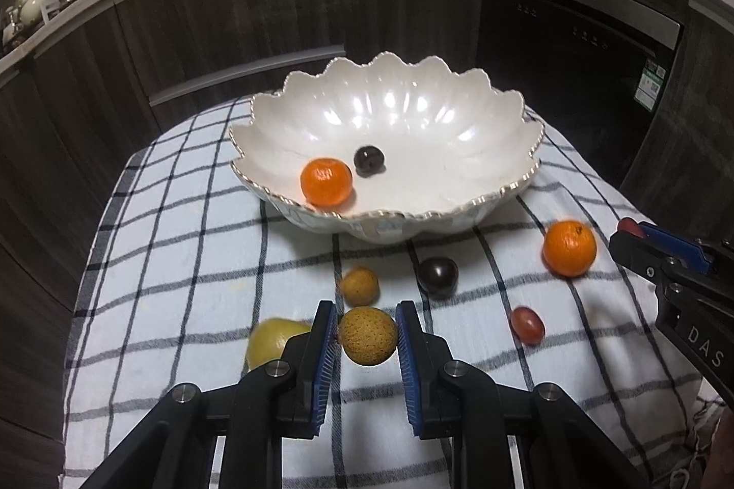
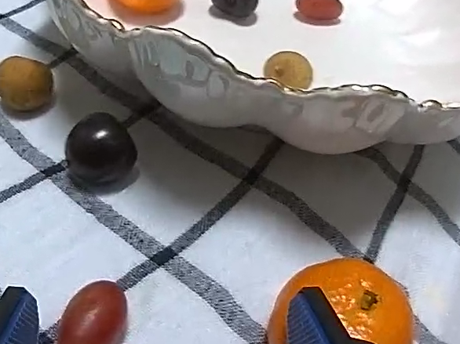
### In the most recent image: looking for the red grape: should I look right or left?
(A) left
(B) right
A

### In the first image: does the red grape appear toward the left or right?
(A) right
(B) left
A

